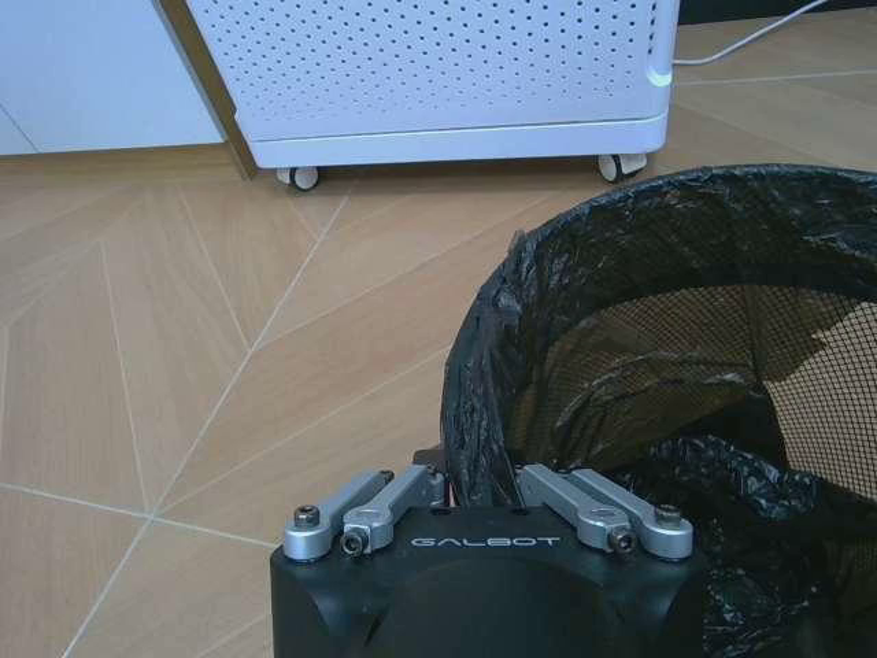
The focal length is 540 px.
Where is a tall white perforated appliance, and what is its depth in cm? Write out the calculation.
Position in the image: (336, 81)
Endpoints: (228, 86), (669, 86)
Apparent size = 669 − 228 = 441 px
True size ≈ 53.4 cm
Depth = focal length × true size ÷ apparent size = 540 × 53.4 ÷ 441 = 65.4 cm
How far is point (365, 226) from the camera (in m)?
0.70
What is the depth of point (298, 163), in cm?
75.4
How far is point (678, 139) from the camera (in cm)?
71.3
